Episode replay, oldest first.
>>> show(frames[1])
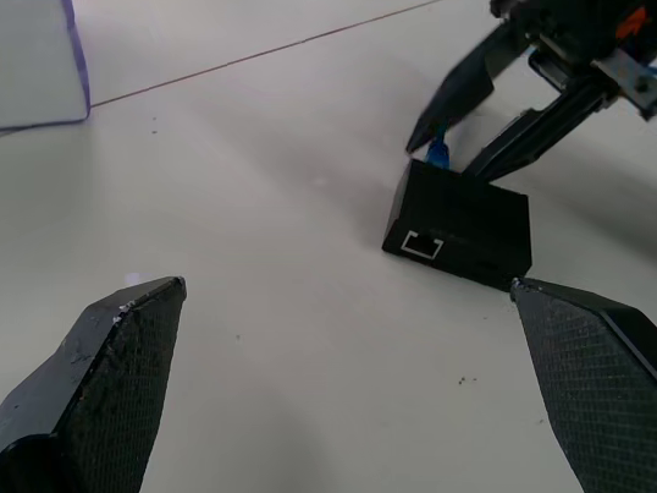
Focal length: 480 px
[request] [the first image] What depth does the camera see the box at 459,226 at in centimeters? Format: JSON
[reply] {"result_cm": 19.9}
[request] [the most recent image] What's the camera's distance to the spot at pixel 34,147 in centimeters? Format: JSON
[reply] {"result_cm": 19.3}
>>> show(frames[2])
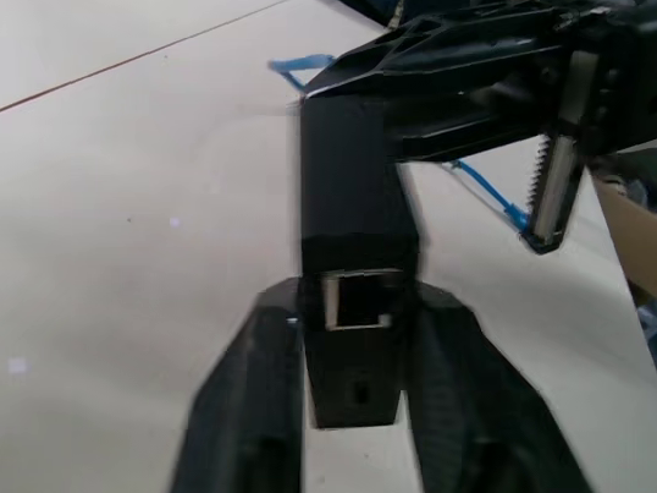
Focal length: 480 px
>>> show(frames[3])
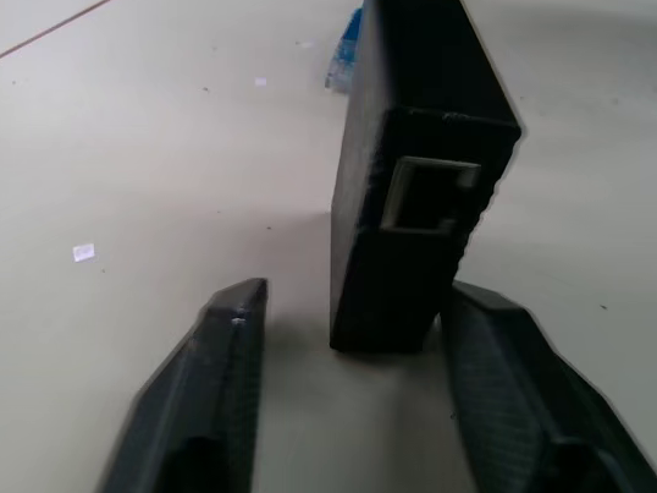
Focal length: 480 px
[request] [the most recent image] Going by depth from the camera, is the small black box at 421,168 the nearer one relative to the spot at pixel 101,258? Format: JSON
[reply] {"result": true}
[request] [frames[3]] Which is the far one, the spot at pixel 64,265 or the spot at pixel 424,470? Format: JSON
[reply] {"result": "spot at pixel 64,265"}
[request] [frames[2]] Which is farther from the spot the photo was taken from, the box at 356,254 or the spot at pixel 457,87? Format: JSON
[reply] {"result": "spot at pixel 457,87"}
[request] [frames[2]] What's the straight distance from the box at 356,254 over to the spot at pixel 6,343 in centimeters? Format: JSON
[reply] {"result_cm": 13.2}
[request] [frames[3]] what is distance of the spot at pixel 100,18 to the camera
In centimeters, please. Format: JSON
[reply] {"result_cm": 20.6}
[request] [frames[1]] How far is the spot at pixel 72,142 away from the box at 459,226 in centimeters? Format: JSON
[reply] {"result_cm": 16.6}
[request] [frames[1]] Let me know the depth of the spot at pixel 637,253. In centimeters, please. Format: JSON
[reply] {"result_cm": 24.3}
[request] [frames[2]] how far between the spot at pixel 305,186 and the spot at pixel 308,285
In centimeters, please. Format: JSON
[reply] {"result_cm": 1.7}
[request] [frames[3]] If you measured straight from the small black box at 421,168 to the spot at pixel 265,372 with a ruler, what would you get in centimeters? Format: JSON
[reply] {"result_cm": 5.0}
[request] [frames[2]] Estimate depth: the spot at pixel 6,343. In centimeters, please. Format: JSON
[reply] {"result_cm": 14.7}
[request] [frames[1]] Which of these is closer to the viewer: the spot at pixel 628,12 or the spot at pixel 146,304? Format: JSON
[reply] {"result": "spot at pixel 146,304"}
